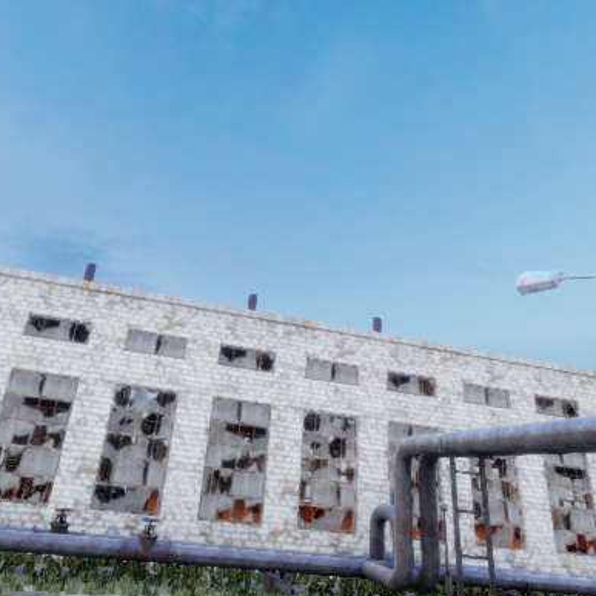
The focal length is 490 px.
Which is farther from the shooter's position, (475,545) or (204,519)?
(475,545)

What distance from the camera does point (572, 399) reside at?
30.4 m

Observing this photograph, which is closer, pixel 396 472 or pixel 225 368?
pixel 396 472

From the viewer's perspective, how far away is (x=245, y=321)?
25.3 m

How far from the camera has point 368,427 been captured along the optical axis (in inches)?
1015

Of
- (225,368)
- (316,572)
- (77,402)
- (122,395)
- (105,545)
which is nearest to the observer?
(105,545)

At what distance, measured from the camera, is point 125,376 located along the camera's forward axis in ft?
73.8

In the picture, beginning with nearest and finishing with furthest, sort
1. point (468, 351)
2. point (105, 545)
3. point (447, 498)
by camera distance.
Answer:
point (105, 545)
point (447, 498)
point (468, 351)

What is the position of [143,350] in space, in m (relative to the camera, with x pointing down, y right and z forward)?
(3.70, -11.11, 34.75)

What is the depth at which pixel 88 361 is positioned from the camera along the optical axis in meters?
22.2

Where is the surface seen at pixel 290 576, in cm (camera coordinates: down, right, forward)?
(1089, -46, 2073)

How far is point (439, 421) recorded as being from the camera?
27.2 meters

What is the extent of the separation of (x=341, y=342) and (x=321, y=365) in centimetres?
698

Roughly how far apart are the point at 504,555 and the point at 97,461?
1971cm

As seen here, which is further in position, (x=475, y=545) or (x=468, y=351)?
(x=468, y=351)

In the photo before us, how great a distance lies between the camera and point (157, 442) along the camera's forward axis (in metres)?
39.2

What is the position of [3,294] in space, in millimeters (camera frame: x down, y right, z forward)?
(-114, -13648, 21712)

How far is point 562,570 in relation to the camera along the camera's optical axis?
26.9 meters

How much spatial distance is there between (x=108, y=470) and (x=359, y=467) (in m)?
22.7

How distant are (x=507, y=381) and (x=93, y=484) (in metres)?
22.1

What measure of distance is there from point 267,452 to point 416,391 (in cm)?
1849

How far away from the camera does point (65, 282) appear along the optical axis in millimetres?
22542

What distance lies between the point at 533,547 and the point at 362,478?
9.36m
